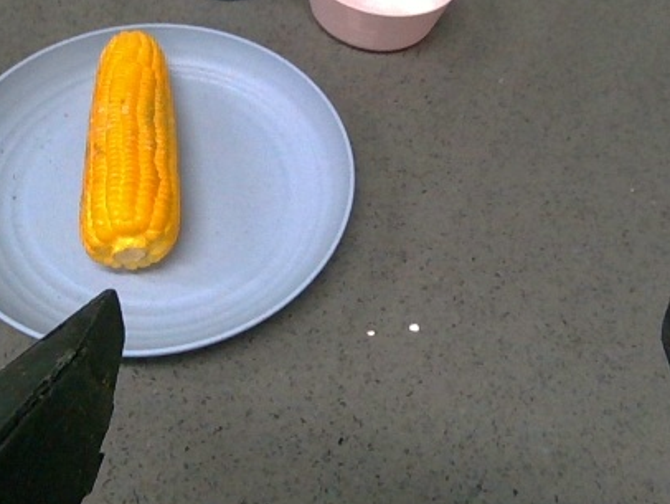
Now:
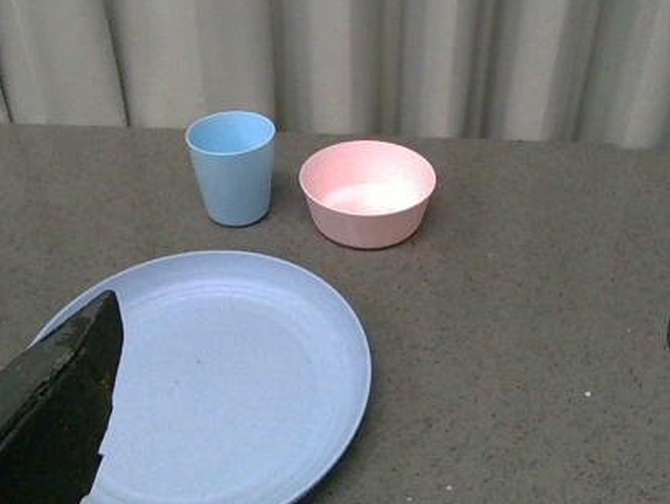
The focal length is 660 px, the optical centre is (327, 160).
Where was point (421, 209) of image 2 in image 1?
[435, 15]
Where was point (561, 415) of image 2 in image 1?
[544, 270]
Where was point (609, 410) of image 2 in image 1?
[594, 272]
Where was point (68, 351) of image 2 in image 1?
on the gripper
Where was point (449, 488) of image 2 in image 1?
[414, 328]
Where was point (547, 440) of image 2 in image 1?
[523, 294]
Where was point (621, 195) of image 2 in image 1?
[655, 35]
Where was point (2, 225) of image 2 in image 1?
out of view
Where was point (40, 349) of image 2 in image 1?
on the gripper
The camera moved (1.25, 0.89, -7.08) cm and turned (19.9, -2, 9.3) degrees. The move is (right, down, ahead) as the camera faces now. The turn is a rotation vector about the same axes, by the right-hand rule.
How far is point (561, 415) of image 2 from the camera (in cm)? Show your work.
Same point in image 1: (544, 270)
Lens distortion: small
With the camera's turn undone = (544, 270) rotated by (-19.9, 2, -9.3) degrees = (635, 487)
Disparity in x = 635 - 561 = 74 px
Pixels from centre = 635 - 327 = 308 px
Depth = (focal length * move right - pixels from centre * move ahead) / disparity = (660 * 1.25 - 308 * (-7.08)) / 74 = (825 - (-2180.64)) / 74 = 3005.64 / 74 = 40.6 cm
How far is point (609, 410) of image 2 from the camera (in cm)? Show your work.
Same point in image 1: (594, 272)
Lens distortion: small
With the camera's turn undone = (594, 272) rotated by (-19.9, 2, -9.3) degrees = (692, 480)
Disparity in x = 692 - 609 = 83 px
Pixels from centre = 692 - 327 = 365 px
Depth = (focal length * move right - pixels from centre * move ahead) / disparity = (660 * 1.25 - 365 * (-7.08)) / 83 = (825 - (-2584.2)) / 83 = 3409.2 / 83 = 41.1 cm
